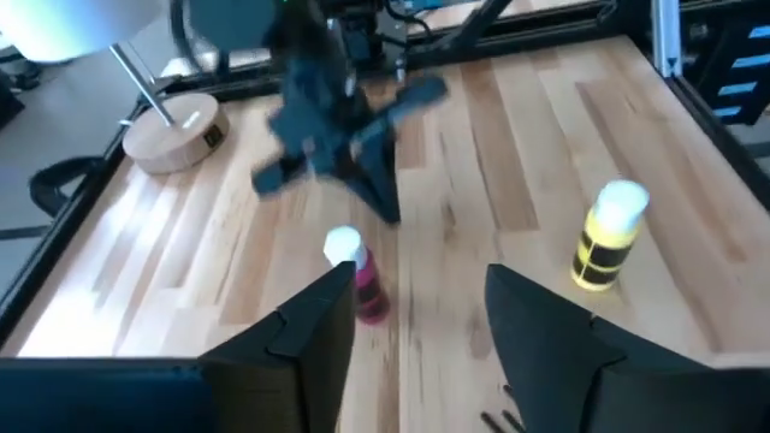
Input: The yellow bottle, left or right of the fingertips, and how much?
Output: Estimate: 13.7cm right.
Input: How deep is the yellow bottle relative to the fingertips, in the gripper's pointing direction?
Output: Estimated 14.4cm.
